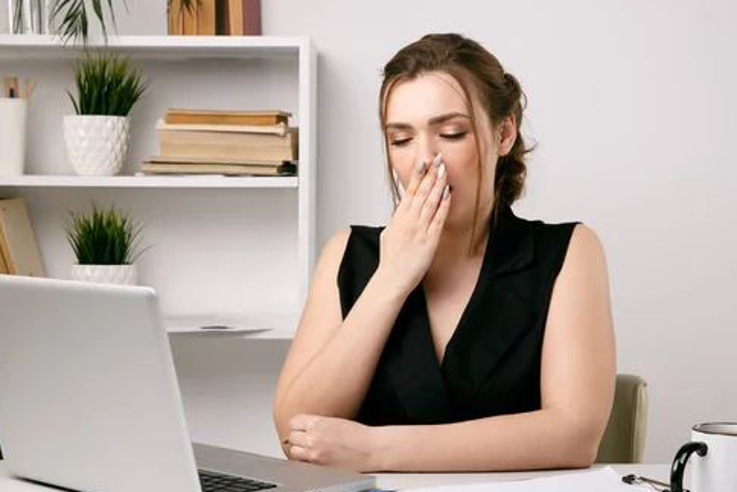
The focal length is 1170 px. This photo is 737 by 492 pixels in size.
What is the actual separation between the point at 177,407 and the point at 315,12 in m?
2.02

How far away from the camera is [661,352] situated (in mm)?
3127

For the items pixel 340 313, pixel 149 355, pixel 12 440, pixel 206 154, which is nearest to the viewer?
pixel 149 355

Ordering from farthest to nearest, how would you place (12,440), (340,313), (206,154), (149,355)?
(206,154) → (340,313) → (12,440) → (149,355)

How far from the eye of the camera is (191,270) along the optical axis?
312cm

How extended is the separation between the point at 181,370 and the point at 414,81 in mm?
1442

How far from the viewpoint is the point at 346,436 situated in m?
1.55

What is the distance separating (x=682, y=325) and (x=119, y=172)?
153 centimetres

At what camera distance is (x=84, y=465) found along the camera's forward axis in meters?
1.35

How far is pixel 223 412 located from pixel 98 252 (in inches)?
22.8

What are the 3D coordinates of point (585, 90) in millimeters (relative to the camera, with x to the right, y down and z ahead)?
(568, -406, 3080)

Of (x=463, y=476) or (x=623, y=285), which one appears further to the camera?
(x=623, y=285)

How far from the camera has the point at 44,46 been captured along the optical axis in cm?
287

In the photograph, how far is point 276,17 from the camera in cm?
307

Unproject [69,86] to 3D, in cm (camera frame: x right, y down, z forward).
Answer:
(-79, -42, 308)

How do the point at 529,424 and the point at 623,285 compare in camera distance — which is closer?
the point at 529,424

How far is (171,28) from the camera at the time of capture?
9.53 ft

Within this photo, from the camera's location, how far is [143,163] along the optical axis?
9.42ft

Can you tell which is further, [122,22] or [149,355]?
[122,22]

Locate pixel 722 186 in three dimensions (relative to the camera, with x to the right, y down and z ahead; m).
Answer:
(0.93, -0.16, 3.10)

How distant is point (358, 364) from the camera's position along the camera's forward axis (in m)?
1.84

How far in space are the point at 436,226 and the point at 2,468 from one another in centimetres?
79

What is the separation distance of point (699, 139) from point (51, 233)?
1.73 m
